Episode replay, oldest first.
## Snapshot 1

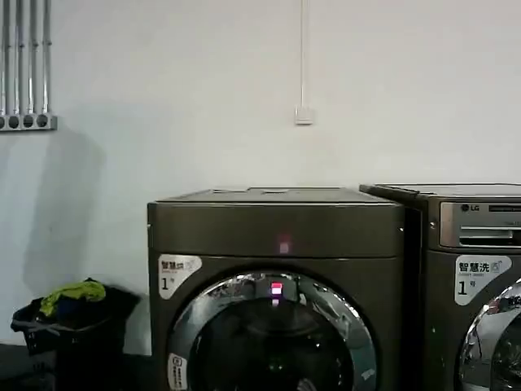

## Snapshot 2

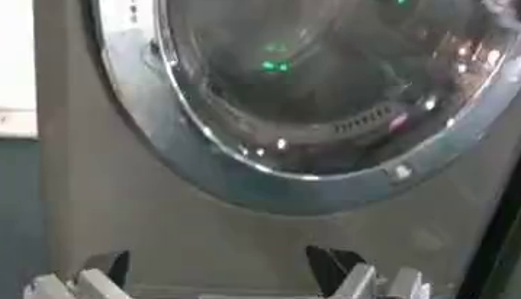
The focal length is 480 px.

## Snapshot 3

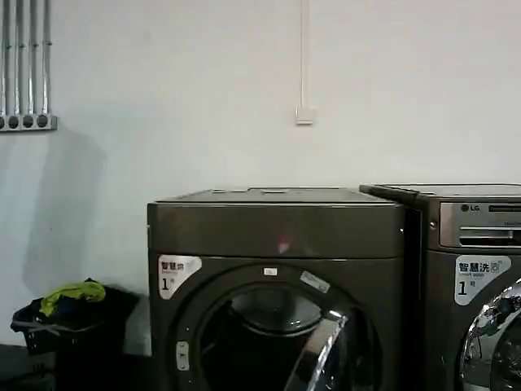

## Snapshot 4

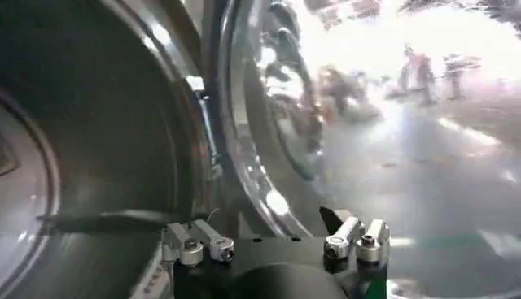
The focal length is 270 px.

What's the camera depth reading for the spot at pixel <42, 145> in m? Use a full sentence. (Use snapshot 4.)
Looking through the camera, the spot at pixel <42, 145> is about 0.758 metres away.

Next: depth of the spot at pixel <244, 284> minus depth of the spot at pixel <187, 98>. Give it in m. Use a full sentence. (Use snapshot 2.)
Relative to the spot at pixel <187, 98>, the spot at pixel <244, 284> is further back by 0.156 metres.

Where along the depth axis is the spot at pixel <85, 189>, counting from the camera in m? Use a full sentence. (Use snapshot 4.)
Looking through the camera, the spot at pixel <85, 189> is about 0.766 metres away.

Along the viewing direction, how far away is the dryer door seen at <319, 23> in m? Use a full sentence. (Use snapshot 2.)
The picture puts the dryer door seen at <319, 23> at a depth of 0.647 metres.

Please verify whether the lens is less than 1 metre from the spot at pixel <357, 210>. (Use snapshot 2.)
yes

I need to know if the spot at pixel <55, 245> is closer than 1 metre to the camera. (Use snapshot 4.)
yes

